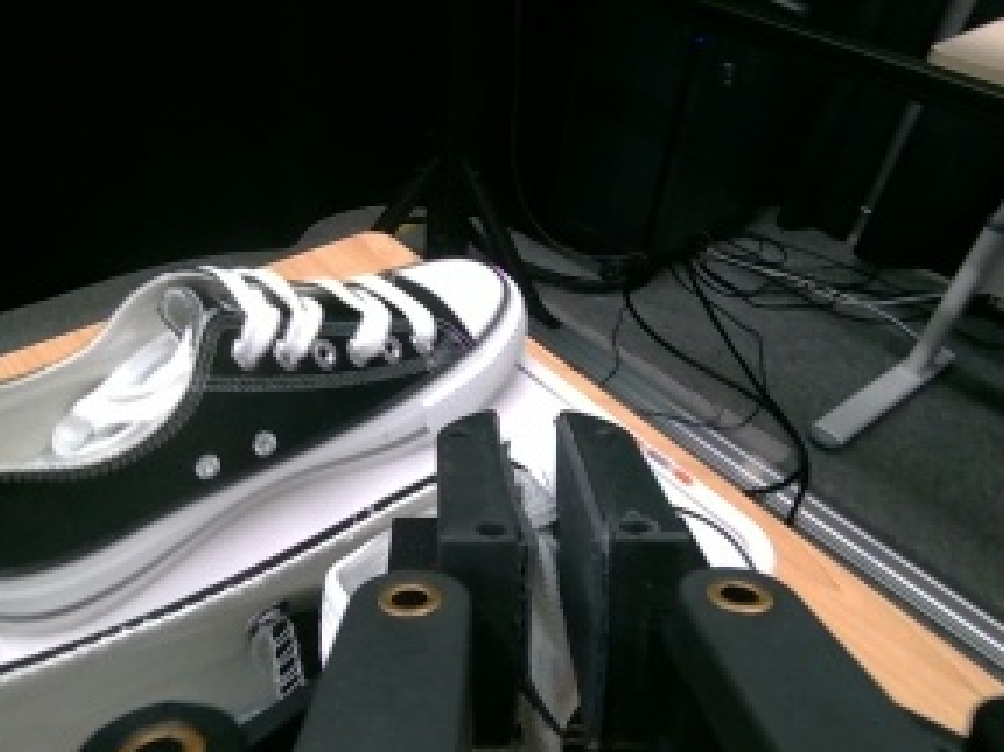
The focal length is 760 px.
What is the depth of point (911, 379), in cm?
169.0
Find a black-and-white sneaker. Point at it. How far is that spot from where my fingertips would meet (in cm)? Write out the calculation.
Where the fingertips would meet: pixel (524, 463), depth ≈ 11.2 cm
Black-and-white sneaker: pixel (250, 379), depth ≈ 25.2 cm
Ahead = object depth - fingertip depth = 25.2 - 11.2 = 14.0 cm
Right of the fingertips ≈ -8.0 cm
Down from the fingertips ≈ -2.0 cm
Straight-line distance = √(ahead² + right² + down²) = √(14.0² + (-8.0)² + (-2.0)²) = 16.2 cm
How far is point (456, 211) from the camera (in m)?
1.727
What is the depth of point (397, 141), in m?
2.105
